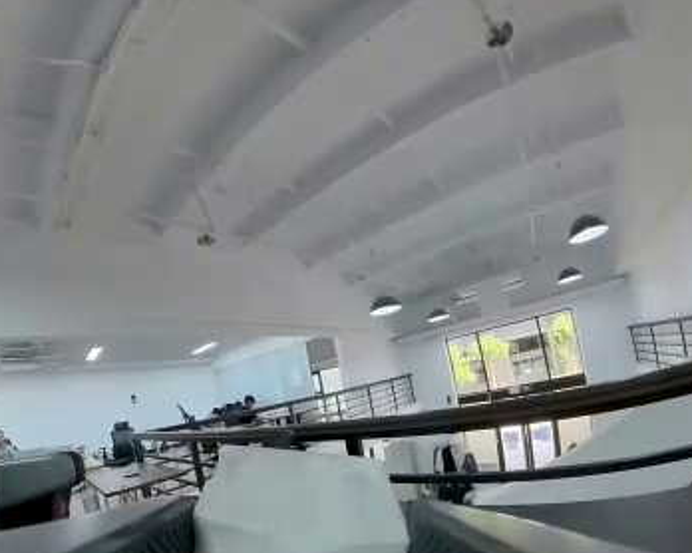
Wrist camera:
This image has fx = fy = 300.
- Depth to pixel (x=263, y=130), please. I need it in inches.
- 126.1 inches
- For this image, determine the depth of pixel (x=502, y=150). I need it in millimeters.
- 4223 millimeters
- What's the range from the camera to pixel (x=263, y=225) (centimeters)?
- 465.2 centimeters
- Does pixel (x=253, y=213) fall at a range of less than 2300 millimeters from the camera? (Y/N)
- N
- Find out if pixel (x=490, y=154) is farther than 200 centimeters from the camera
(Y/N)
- Y
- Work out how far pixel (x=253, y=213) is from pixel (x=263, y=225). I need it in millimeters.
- 237 millimeters
